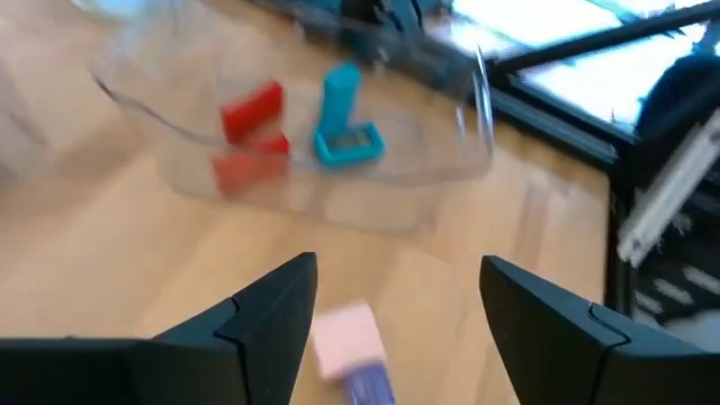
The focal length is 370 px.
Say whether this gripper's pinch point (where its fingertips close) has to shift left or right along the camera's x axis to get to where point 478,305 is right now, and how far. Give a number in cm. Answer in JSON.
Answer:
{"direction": "right", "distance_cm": 8.7}

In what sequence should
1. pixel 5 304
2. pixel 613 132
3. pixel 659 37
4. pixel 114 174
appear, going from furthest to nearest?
pixel 613 132 > pixel 659 37 > pixel 114 174 > pixel 5 304

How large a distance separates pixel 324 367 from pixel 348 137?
0.206 metres

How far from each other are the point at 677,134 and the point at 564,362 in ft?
1.370

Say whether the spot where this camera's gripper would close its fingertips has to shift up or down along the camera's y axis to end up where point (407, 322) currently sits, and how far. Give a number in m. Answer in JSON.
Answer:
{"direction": "down", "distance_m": 0.072}

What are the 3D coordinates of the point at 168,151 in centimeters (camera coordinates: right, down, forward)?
(-17.4, -4.9, 32.3)

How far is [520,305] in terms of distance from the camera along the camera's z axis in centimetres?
8.2

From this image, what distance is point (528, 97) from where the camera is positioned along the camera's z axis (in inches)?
17.17

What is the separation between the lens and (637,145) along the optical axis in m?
0.403

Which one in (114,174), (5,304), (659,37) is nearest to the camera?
(5,304)

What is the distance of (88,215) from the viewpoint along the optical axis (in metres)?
0.278

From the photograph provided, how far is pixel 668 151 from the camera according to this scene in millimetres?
374

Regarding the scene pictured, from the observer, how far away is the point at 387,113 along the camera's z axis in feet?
1.337

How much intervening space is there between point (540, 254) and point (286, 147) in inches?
10.14

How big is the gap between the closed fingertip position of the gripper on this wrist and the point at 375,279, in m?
0.195

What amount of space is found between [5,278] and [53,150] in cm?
11.2

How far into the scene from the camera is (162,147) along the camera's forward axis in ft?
1.061

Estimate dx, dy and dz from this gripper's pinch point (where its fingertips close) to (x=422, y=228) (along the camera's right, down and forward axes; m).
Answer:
(0.044, 0.002, 0.226)

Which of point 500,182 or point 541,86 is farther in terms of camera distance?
point 541,86

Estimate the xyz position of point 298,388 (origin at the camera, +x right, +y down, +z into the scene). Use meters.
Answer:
(-0.044, 0.124, 0.246)

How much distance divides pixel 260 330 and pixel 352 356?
0.192 metres

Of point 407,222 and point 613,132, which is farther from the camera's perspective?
point 613,132

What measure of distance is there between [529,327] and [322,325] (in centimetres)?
19.1

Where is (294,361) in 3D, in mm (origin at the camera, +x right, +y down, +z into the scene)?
(-16, 37, 85)

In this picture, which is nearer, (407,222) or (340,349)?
(340,349)

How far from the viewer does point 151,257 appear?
27.1cm

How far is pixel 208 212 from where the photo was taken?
300 mm
